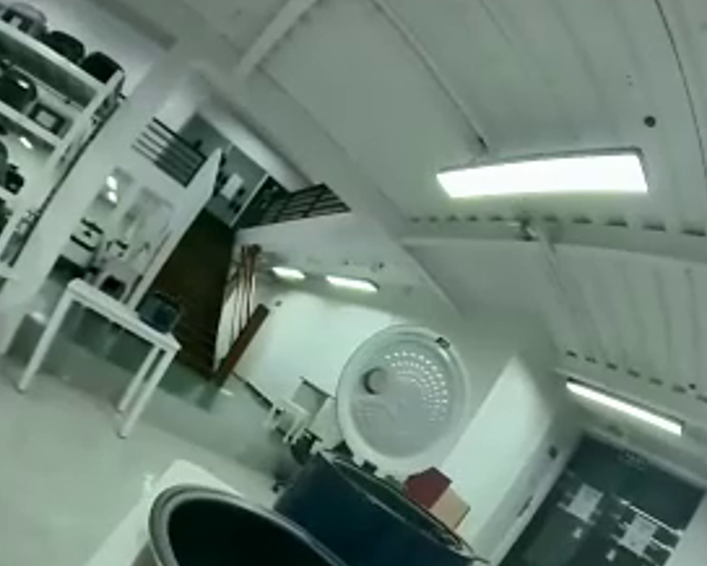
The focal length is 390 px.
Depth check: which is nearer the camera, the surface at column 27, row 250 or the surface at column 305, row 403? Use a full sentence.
Between the surface at column 27, row 250 and the surface at column 305, row 403, the one more in the foreground is the surface at column 27, row 250.
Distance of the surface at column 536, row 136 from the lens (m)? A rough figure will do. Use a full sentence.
Looking through the camera, the surface at column 536, row 136 is about 2.3m away.
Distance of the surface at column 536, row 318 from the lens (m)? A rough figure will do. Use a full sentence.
The distance between the lens and the surface at column 536, row 318 is 3.9m.
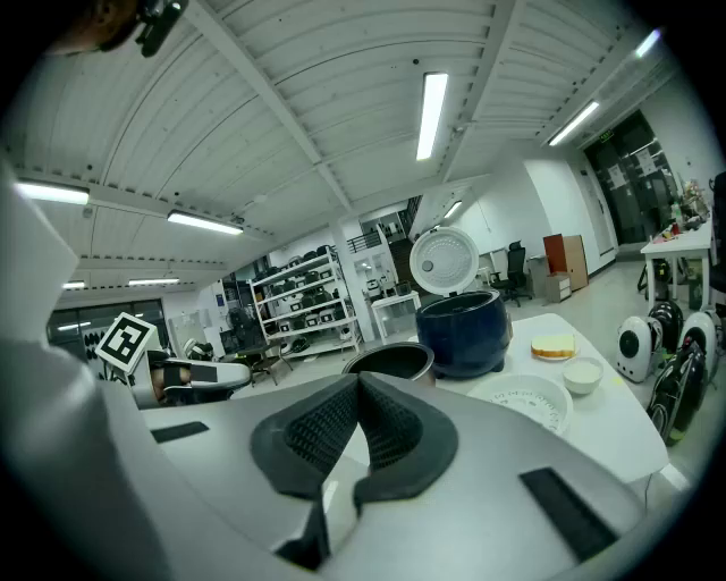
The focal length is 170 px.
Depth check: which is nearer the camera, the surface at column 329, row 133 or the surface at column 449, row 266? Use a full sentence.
Between the surface at column 329, row 133 and the surface at column 449, row 266, the one more in the foreground is the surface at column 449, row 266.
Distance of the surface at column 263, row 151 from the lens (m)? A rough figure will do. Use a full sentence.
Looking through the camera, the surface at column 263, row 151 is about 1.5m away.
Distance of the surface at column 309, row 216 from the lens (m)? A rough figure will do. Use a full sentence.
The distance between the lens and the surface at column 309, row 216 is 3.4m.
